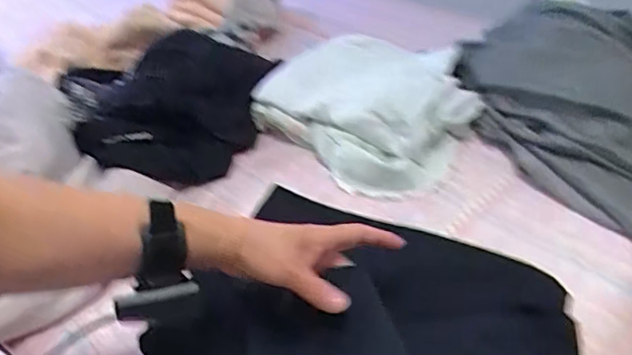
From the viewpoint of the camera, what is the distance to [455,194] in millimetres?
674

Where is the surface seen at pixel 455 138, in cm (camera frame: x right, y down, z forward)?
(19.1, -5.3, 71.9)

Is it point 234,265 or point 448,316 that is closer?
point 234,265

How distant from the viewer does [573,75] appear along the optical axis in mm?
726

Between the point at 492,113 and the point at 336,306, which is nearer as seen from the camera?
the point at 336,306

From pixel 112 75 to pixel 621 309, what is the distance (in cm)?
71.6

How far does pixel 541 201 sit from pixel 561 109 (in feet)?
0.398

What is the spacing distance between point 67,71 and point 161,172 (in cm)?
21.7

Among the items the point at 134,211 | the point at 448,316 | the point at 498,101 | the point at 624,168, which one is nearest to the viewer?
the point at 134,211

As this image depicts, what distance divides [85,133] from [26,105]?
0.073 m

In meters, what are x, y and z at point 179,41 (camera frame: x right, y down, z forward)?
(-0.206, -0.206, 0.793)

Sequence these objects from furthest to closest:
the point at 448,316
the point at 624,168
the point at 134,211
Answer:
1. the point at 624,168
2. the point at 448,316
3. the point at 134,211

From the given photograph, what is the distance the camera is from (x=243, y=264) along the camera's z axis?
444mm

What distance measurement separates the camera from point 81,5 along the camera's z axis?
1074 mm

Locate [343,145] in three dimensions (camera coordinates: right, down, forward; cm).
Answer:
(3.7, -4.2, 69.5)

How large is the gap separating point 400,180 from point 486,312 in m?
0.202

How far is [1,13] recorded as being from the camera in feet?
3.727

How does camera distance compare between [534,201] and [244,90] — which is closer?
[534,201]

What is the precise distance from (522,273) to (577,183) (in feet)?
0.592

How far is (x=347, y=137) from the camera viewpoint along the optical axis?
0.705m

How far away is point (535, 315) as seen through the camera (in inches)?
19.96

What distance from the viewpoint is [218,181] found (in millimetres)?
709

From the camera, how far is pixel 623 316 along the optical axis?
54.1 centimetres
